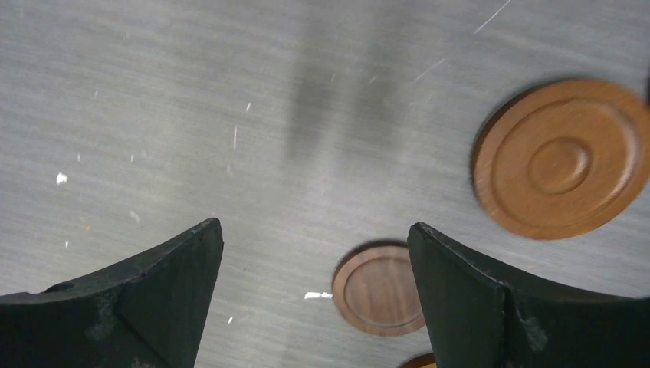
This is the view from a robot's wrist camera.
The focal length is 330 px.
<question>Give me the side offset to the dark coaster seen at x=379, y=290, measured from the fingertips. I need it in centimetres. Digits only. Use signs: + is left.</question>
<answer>-5.0</answer>
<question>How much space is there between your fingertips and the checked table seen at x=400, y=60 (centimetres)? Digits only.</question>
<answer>not in this picture</answer>
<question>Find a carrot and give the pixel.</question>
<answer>carrot not found</answer>
